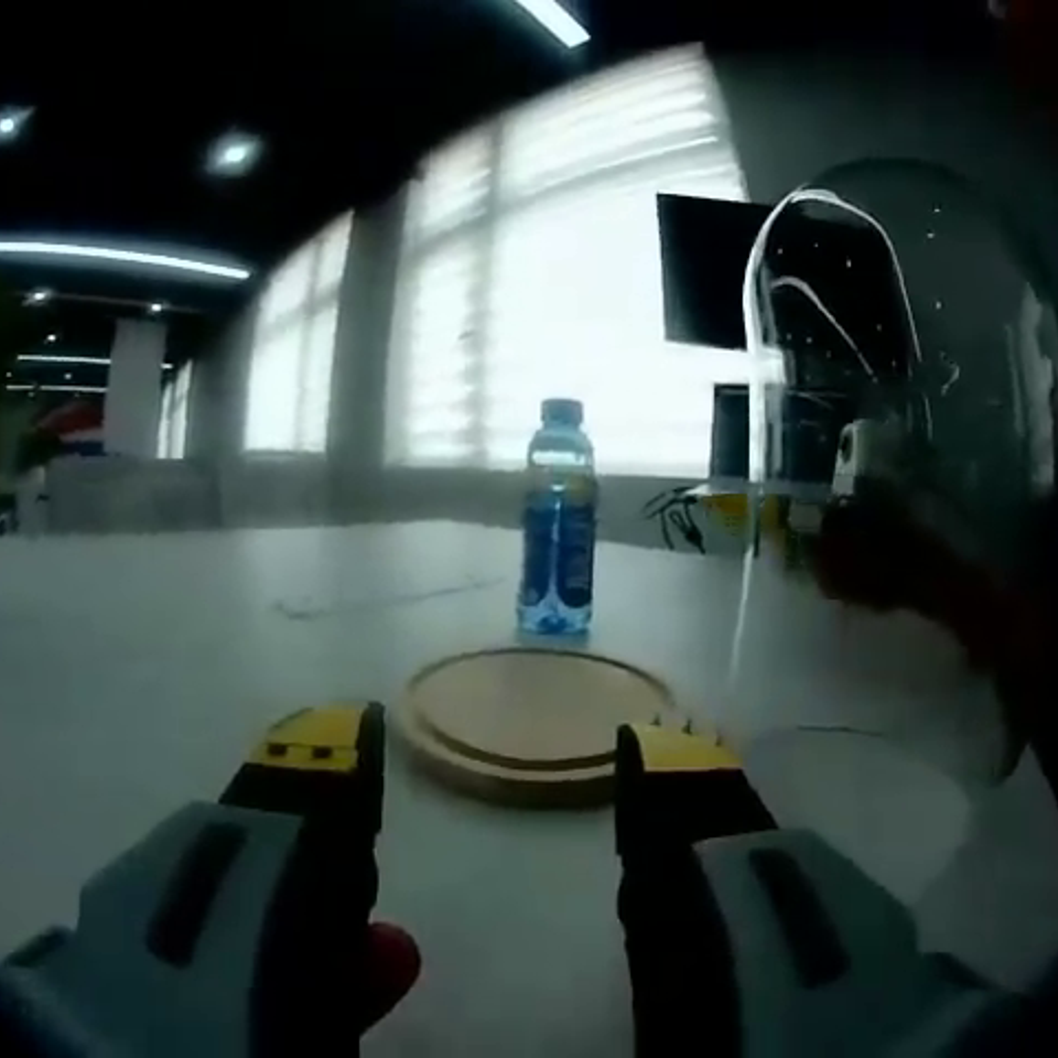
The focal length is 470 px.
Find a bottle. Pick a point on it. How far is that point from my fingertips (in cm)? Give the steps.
Where the fingertips would meet: pixel (502, 692), depth ≈ 12.4 cm
Bottle: pixel (560, 490), depth ≈ 40.1 cm
Ahead = object depth - fingertip depth = 40.1 - 12.4 = 27.7 cm
Right of the fingertips ≈ 4.5 cm
Down from the fingertips ≈ -7.0 cm
Total distance = √(ahead² + right² + down²) = √(27.7² + 4.5² + (-7.0)²) = 28.9 cm
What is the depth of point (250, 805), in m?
0.061
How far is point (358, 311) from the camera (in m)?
2.690
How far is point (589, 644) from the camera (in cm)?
39.5
